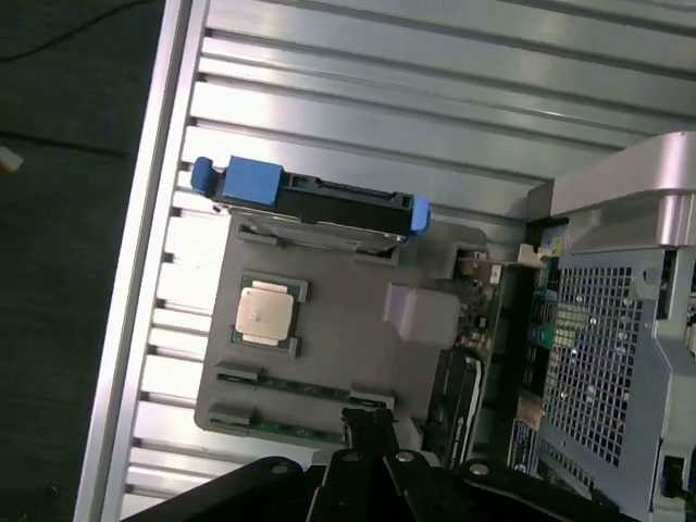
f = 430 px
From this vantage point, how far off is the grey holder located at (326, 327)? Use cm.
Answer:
35.7 centimeters.
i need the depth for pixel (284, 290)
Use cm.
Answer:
34.6 centimeters.
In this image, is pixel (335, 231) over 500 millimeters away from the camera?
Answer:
No.
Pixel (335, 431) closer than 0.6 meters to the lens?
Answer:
Yes.
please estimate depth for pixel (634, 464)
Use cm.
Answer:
21.8 centimeters.
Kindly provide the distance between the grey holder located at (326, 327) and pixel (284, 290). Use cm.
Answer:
4.7 centimeters.
